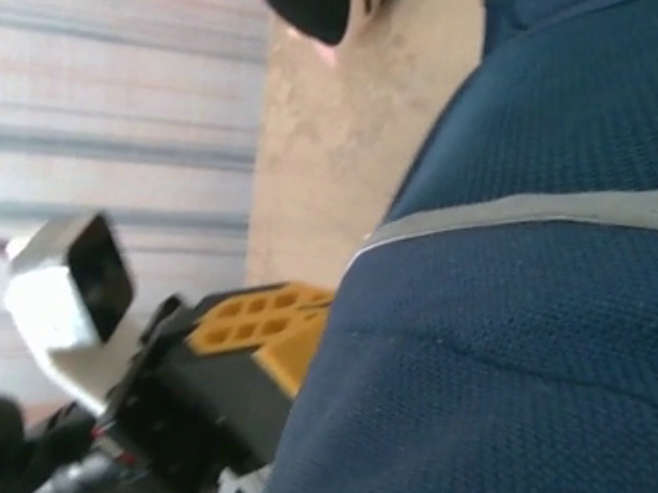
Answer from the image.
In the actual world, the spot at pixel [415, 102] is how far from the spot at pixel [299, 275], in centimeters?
Around 21 centimeters.
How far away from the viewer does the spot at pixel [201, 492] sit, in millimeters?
Around 253 millimeters.
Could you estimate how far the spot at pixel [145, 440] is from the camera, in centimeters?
Around 24 centimeters.
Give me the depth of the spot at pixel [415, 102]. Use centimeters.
Around 47 centimeters.
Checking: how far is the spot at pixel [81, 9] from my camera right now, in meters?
Around 0.67 meters.
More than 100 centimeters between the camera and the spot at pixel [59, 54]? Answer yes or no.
No.
